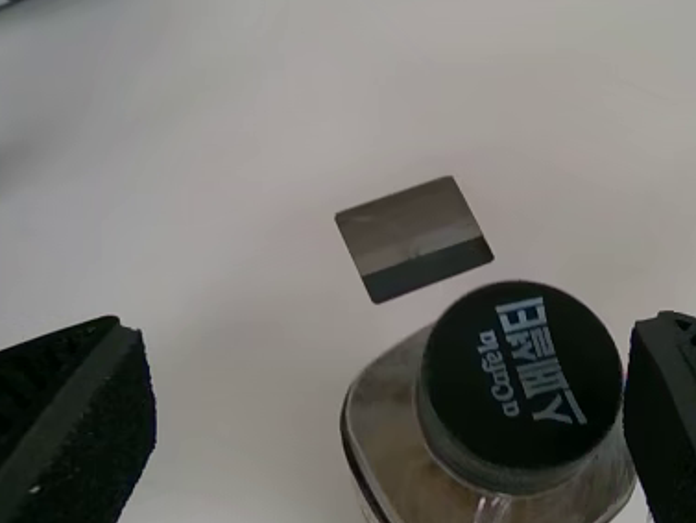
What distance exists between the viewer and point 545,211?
341 mm

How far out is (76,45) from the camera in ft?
1.297

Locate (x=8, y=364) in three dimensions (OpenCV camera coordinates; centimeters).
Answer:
(-4.7, 1.5, 10.7)

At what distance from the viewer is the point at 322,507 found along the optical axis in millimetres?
284

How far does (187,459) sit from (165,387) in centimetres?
3.2

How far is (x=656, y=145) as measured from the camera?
35.7 centimetres

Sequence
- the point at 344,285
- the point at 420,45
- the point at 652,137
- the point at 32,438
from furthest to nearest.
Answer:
1. the point at 420,45
2. the point at 652,137
3. the point at 344,285
4. the point at 32,438

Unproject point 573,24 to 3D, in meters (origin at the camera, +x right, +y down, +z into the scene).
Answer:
(0.127, -0.134, 0.396)

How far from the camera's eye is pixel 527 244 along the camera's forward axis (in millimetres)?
333

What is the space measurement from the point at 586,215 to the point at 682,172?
59 mm

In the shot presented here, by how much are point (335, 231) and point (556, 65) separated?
0.515ft

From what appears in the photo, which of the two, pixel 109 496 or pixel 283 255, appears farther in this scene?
pixel 283 255

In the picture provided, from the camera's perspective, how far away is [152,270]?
33.4 cm

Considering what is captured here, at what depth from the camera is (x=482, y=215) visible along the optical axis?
34.2 centimetres

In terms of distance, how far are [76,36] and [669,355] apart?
0.375m

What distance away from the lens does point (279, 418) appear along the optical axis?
0.301 metres

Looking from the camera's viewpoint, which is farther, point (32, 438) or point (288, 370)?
point (288, 370)

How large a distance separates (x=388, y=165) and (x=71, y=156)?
152 mm

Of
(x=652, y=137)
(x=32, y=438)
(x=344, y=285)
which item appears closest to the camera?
(x=32, y=438)

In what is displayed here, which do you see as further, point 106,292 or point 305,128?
point 305,128

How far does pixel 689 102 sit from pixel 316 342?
9.33 inches

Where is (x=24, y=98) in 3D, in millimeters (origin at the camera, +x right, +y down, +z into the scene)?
(-160, -81, 380)

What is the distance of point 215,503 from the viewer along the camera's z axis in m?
0.286
